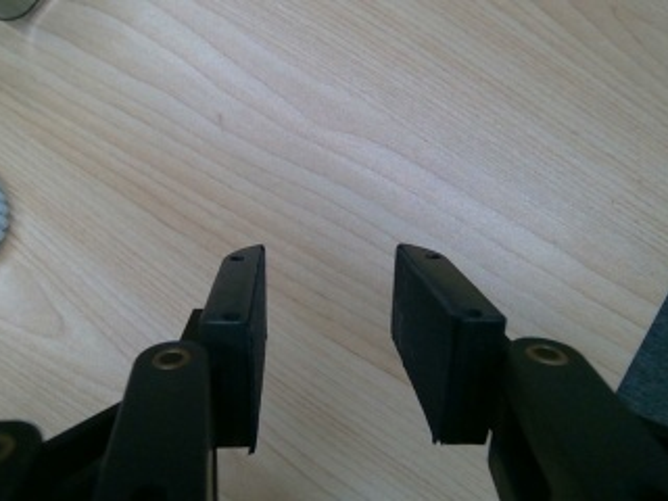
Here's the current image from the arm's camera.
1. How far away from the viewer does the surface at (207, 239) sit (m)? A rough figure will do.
0.17 meters
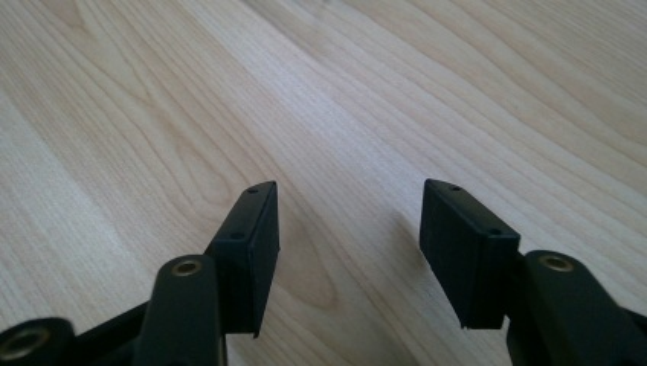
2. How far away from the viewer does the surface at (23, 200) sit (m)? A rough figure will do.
0.11 meters
